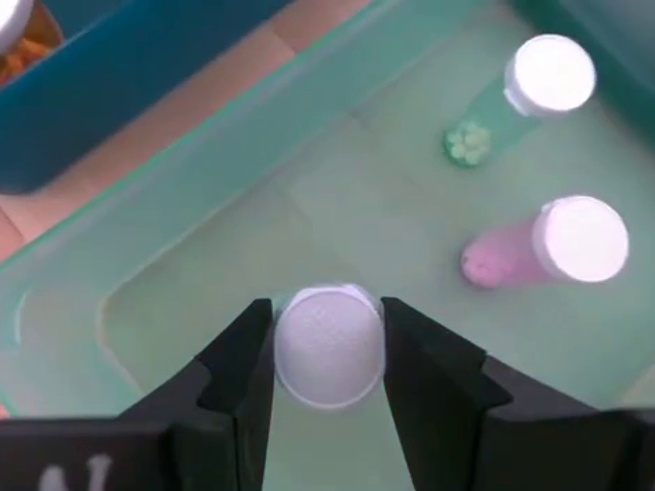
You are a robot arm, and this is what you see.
How far from the camera would you say the white cap at (x=330, y=347) is?
Options: 9.3 centimetres | 4.8 centimetres | 2.5 centimetres | 17.8 centimetres
9.3 centimetres

How much distance lies between the surface at (x=211, y=361) and the surface at (x=518, y=360), point to point?
Options: 3.1 centimetres | 6.8 centimetres | 14.8 centimetres
14.8 centimetres

How much distance separates the camera from the surface at (x=518, y=360)?
Options: 40.3 centimetres | 18.3 centimetres
18.3 centimetres

What's the distance from my viewpoint to the surface at (x=319, y=198)?
Options: 58.5 centimetres | 27.0 centimetres | 18.4 centimetres | 39.7 centimetres
18.4 centimetres

Need depth of the surface at (x=133, y=233) from the camera.
Options: 17.2 centimetres | 11.5 centimetres
17.2 centimetres

